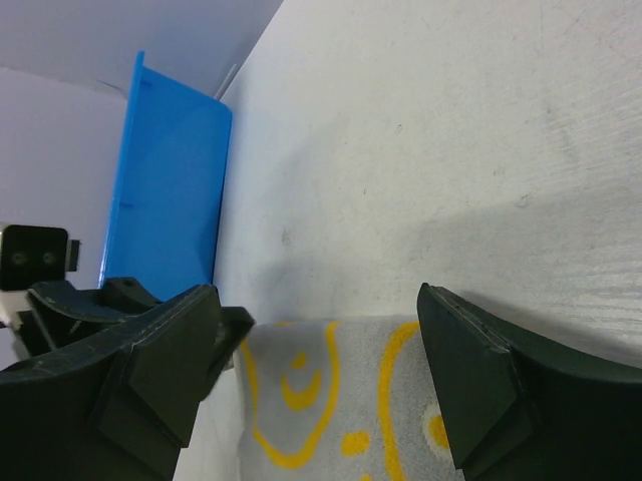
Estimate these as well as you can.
**Question:** Now determine: the surface at (347, 349) or the surface at (326, 15), which is farther from the camera? Format: JSON
**Answer:** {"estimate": "surface at (326, 15)"}

**Question:** At what distance from the camera does the surface at (227, 333) appear (inches)? Round it. Format: JSON
**Answer:** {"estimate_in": 8}

**Question:** Not the pixel distance, the real one: how far is the surface at (326, 15) from the surface at (357, 143) (inches)? Round it. Format: JSON
**Answer:** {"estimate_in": 6}

**Question:** Checking: how far is the surface at (118, 298) from my camera right now (inches)? Round it. Format: JSON
**Answer:** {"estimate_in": 10}

**Question:** How far does the camera sit from the surface at (103, 412) (inches)? Round it. Format: JSON
**Answer:** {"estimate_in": 3}

**Question:** How far away does the surface at (317, 293) sit from the point where this was shot (inches)? Round it. Format: JSON
**Answer:** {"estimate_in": 10}

**Question:** What's the depth of the surface at (357, 143) in this frame (inches)? Round it. Format: JSON
**Answer:** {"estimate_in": 9}

**Question:** Kindly provide the distance between the surface at (118, 298) and the surface at (347, 349). Report lengths in inches. Round it. Format: JSON
**Answer:** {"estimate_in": 6}

